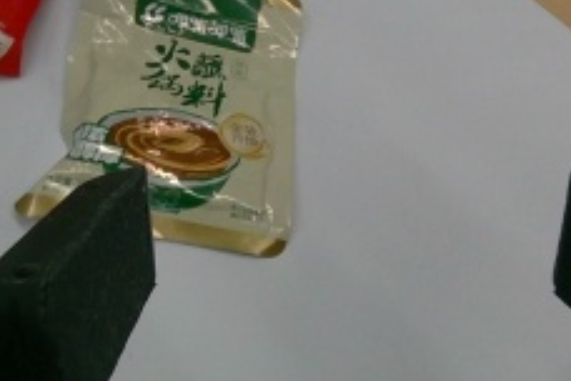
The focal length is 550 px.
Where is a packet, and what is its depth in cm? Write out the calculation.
Location: (184, 48)
Opposite edges: (67, 75), (291, 147)
Size in pixels = √((291 - 67)² + (147 - 75)²) = 235 px
Actual size ≈ 12.6 cm
Depth = focal length · actual size / size in pixels = 550 · 12.6 / 235 = 29.5 cm
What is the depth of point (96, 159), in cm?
25.2
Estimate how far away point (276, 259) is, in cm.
26.6
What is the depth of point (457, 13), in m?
0.408
